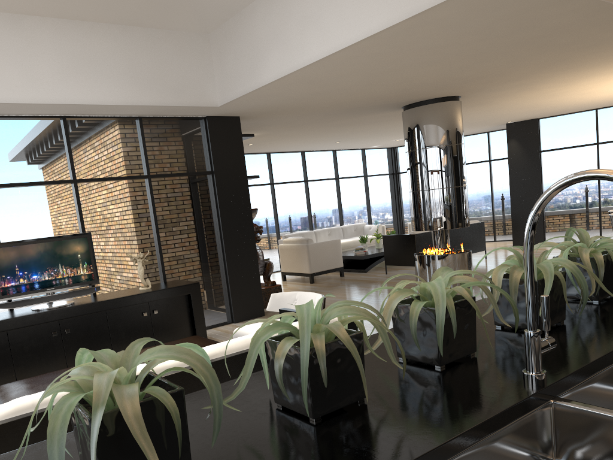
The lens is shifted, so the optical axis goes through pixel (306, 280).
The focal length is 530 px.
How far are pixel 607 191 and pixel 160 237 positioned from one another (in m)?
9.28

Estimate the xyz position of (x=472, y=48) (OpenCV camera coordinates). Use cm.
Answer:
(154, -216, 491)

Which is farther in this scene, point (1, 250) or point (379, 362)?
point (1, 250)

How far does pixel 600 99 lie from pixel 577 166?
1.98 metres

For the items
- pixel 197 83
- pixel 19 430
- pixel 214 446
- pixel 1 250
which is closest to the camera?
pixel 214 446

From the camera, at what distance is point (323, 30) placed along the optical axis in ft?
15.1

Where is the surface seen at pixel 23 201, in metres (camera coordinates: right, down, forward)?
(-3.04, -0.85, 5.67)

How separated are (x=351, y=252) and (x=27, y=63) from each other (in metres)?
7.43

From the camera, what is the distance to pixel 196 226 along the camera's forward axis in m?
6.87

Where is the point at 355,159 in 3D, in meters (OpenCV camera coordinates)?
(1.26, -3.13, 13.68)

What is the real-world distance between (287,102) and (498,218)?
8.54 m

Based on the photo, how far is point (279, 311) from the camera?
388cm

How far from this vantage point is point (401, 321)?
1.31 meters

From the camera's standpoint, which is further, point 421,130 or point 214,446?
point 421,130

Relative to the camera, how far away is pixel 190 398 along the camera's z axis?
124 centimetres

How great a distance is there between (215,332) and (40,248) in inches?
90.6

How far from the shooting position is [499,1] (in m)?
3.73

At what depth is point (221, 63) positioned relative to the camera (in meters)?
6.04

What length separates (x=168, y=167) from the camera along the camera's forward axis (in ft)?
21.7

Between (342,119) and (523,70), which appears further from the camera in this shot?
(342,119)

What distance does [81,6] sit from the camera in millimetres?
5132

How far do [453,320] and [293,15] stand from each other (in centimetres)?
452

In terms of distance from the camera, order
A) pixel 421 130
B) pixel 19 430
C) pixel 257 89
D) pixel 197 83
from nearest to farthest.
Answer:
pixel 19 430, pixel 257 89, pixel 197 83, pixel 421 130
